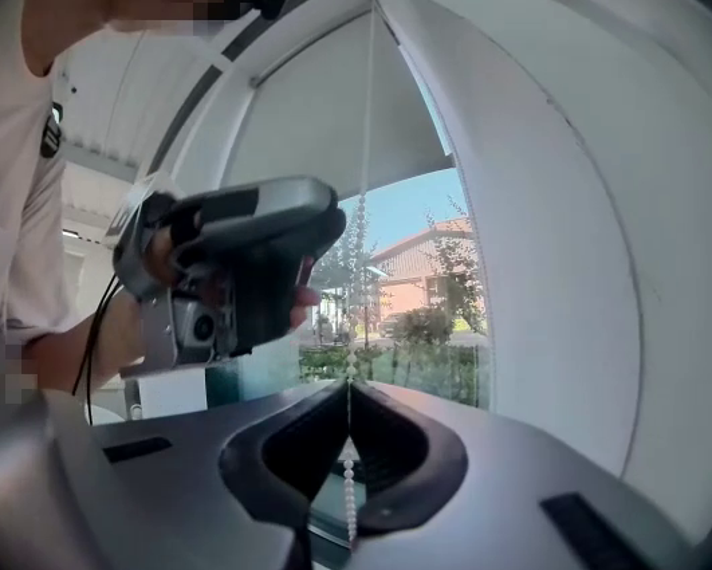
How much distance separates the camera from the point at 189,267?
0.111 metres

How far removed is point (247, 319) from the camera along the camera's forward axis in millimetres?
133

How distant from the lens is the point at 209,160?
2.152 feet

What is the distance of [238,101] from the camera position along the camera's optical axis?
29.20 inches

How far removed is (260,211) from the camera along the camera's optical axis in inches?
4.02

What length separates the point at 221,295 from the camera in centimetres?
12.9

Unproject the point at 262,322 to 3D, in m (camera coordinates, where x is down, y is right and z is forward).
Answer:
(0.027, -0.066, 0.134)

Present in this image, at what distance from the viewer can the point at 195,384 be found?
55.6 cm

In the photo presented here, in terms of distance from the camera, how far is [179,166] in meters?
0.554

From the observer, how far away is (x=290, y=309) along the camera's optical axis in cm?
13.8

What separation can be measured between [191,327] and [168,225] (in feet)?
0.229

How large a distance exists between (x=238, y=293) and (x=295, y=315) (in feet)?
0.144

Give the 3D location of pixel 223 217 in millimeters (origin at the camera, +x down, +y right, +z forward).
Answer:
(-37, -74, 98)

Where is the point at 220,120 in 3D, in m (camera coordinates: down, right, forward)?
(-0.767, -0.635, 0.678)

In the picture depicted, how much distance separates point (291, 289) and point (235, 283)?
0.132 feet
